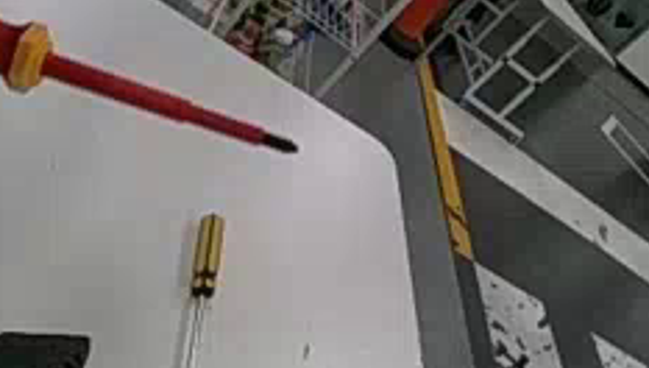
point <441, 179> distance to camera	2.72 m
point <533, 185> distance to camera	3.43 m
point <227, 335> distance to camera	0.47 m
point <441, 154> distance to camera	2.89 m
point <235, 96> distance to camera	0.69 m
point <391, 135> distance to camera	2.73 m
depth of point <171, 224>	0.51 m
3D distance between point <227, 335> and point <171, 224>	0.11 m
